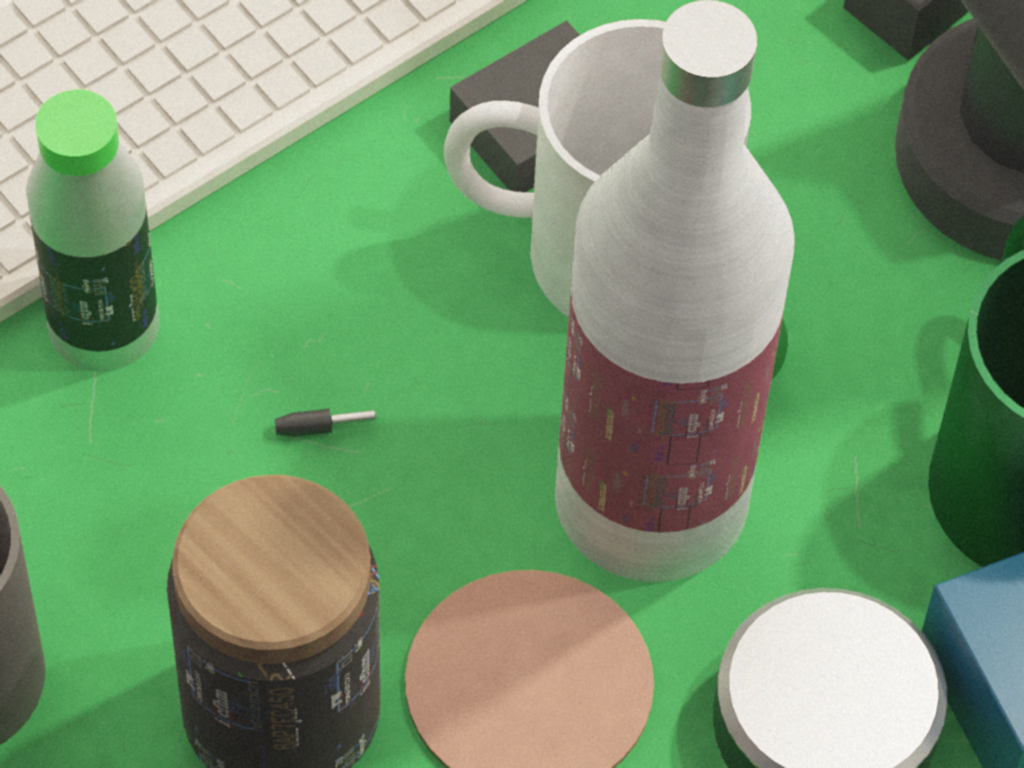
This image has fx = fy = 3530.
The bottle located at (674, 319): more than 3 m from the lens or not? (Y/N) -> N
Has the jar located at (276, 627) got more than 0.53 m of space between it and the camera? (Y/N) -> Y
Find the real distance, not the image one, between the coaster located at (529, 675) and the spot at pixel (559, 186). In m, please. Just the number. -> 0.19
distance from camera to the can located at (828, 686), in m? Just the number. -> 1.31
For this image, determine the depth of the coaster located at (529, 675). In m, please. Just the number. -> 1.34
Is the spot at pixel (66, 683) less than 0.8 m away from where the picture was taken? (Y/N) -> N
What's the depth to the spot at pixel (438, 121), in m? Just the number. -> 1.47
